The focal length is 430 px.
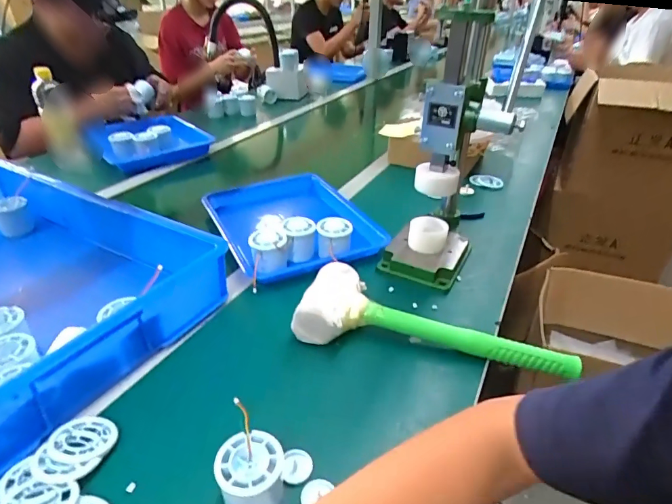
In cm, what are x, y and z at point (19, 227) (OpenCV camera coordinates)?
(-55.2, -4.3, 74.3)

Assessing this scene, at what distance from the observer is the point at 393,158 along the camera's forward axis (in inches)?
39.63

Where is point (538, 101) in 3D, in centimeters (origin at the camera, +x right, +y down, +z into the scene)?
(70.1, -52.1, 147.2)

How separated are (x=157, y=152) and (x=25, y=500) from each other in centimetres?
82.9

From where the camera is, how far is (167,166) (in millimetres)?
1039

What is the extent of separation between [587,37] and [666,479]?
2471mm

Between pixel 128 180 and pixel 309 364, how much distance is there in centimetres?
73.2

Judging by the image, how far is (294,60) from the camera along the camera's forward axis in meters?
1.592

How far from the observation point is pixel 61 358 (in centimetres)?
40.7

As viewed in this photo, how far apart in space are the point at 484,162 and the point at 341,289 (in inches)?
25.87

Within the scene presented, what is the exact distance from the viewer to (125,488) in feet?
1.247

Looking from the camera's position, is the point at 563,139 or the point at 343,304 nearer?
the point at 343,304

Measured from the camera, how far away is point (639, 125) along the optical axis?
52.49 inches

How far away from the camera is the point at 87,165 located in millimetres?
1009

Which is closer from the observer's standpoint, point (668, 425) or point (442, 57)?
point (668, 425)

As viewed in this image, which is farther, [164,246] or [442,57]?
[442,57]

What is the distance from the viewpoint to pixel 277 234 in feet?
2.142

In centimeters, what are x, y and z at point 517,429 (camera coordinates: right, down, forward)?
(13.1, 12.9, 30.8)

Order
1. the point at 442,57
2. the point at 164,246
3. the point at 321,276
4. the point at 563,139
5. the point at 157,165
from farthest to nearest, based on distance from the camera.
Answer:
the point at 442,57
the point at 563,139
the point at 157,165
the point at 164,246
the point at 321,276

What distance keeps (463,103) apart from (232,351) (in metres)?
0.430

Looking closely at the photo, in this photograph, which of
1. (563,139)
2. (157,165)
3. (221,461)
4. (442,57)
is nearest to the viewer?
(221,461)

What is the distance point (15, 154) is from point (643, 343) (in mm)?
1862

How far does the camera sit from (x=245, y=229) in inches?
36.55
